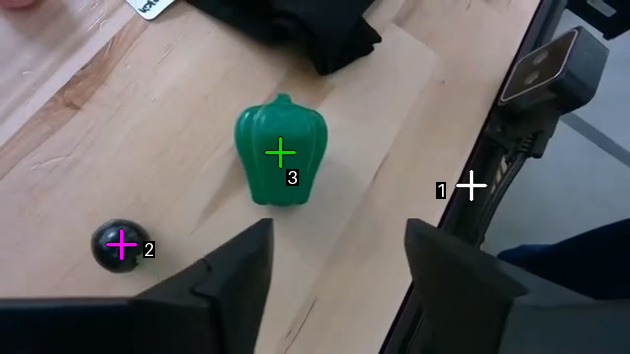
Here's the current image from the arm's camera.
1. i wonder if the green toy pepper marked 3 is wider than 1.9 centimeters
Yes.
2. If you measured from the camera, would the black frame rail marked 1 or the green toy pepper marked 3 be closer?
The green toy pepper.
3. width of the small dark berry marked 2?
2.4 centimeters.
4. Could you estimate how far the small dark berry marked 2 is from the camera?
14.7 centimeters.
